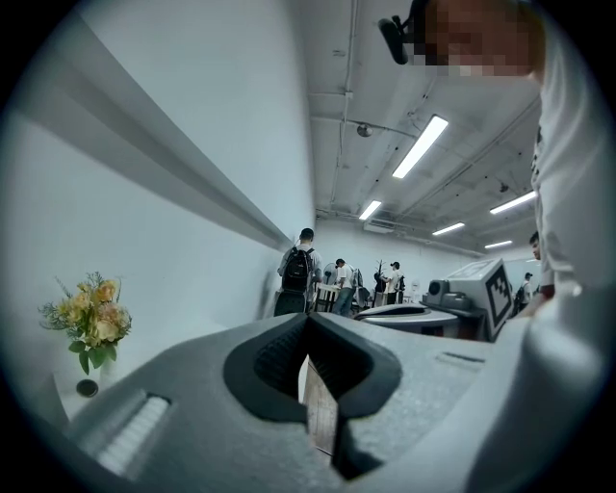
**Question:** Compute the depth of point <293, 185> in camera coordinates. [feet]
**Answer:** 4.8 feet

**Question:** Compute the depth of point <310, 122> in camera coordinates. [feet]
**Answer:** 5.3 feet

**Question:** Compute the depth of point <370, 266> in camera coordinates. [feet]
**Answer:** 14.7 feet

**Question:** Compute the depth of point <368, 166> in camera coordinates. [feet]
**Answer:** 8.3 feet

